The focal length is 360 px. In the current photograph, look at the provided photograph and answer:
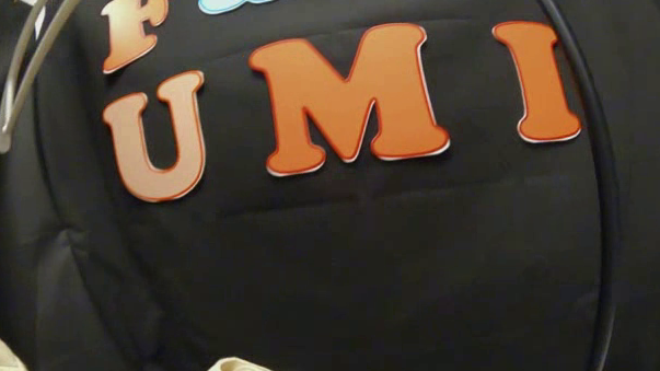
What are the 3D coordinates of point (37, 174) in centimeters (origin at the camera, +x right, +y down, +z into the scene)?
(-91.0, -6.4, 82.1)

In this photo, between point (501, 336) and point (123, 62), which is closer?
point (501, 336)

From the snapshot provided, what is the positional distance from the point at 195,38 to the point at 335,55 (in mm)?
375

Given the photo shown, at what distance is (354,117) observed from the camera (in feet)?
2.401

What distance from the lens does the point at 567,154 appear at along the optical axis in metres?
0.655

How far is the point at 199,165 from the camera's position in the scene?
80.5cm

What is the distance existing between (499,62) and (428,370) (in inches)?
33.04

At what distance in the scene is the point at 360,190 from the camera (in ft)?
2.433

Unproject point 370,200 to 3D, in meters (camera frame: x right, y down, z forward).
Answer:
(0.086, 0.036, 0.739)

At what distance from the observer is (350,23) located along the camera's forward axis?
2.383 feet

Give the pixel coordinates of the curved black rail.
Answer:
(606, 196)

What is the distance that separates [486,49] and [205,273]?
0.914m

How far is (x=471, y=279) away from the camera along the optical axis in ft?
2.328

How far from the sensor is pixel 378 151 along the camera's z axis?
2.386 ft

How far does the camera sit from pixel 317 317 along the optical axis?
0.782 meters

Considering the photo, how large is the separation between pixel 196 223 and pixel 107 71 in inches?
23.56

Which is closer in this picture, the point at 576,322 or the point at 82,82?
the point at 576,322
